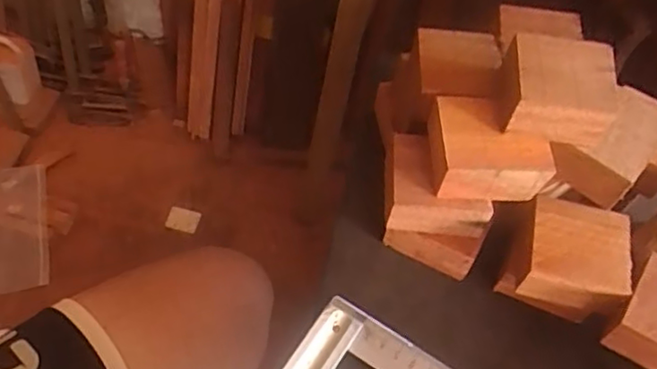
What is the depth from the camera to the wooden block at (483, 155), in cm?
36.4
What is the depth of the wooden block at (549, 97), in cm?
35.3
